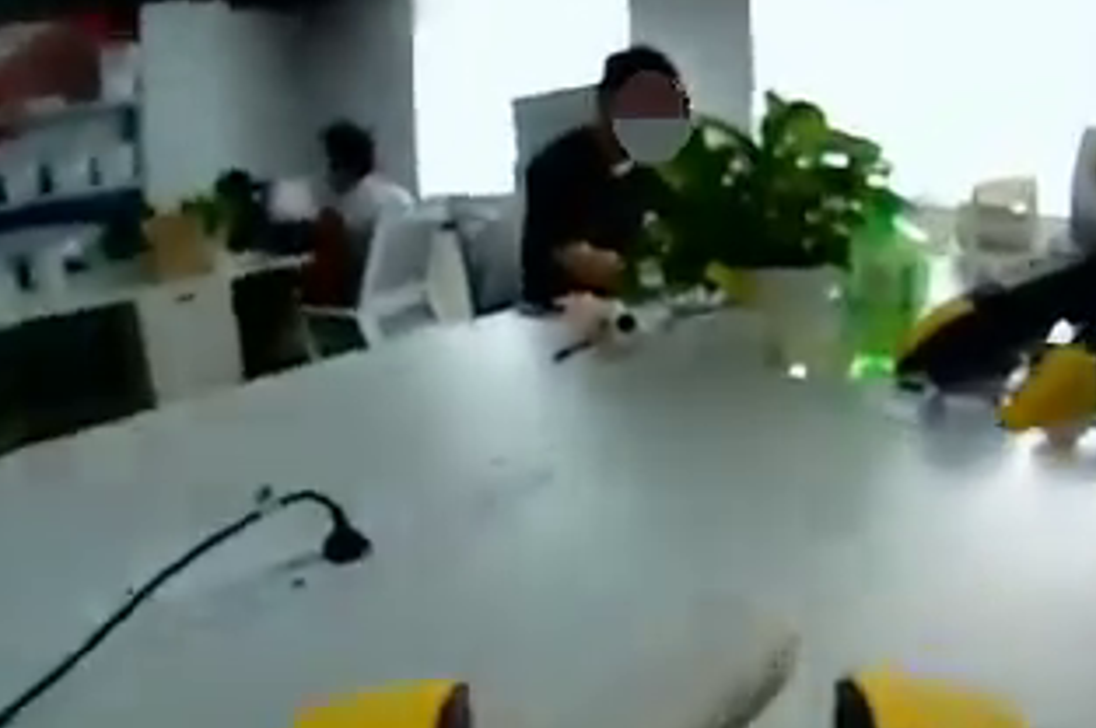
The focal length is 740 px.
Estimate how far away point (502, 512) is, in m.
0.584
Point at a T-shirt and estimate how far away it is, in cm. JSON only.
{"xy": [579, 197], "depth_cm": 167.4}
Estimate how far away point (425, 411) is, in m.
0.838
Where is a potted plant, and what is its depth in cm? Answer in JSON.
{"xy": [765, 204], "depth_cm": 96.9}
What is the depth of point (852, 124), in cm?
258.5
